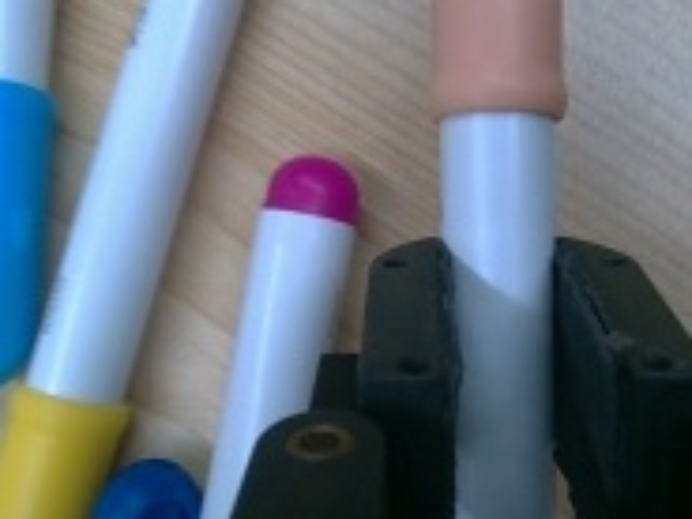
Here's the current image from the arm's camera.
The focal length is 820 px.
(1) What's the spatial distance between the point at (430, 159) and the peach cap located at (498, 9)? I need it in cm. Round it.
Solution: 5
(2) Camera distance of the peach cap located at (498, 9)? I need it in cm. Round it.
Solution: 9
(3) From the camera, how far is the point at (189, 332)? I need it in cm. Round it.
Solution: 14
(4) Guess how far the point at (430, 159) is from the lens. I need it in cm. Round it.
Solution: 13
(5) Give me the range from the camera to the point at (347, 137). I need it in cm. Round it.
Solution: 14
(6) i need the depth for the point at (227, 314)
I need it in cm. Round it.
Solution: 14
(7) Distance of the point at (588, 212) from the lens? I need it in cm. Round it.
Solution: 13
(8) depth from camera for the point at (377, 125)
I need it in cm. Round it.
Solution: 14
